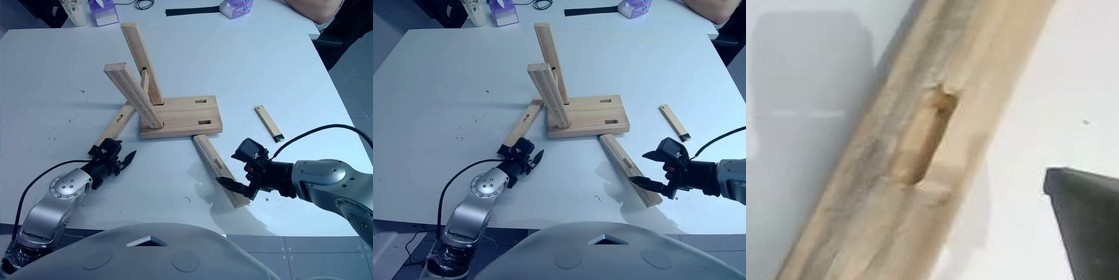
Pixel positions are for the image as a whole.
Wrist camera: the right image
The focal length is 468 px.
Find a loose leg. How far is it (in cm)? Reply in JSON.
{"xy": [904, 203], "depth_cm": 12.8}
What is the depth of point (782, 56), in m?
0.17
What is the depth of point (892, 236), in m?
0.12
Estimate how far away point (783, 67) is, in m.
0.17
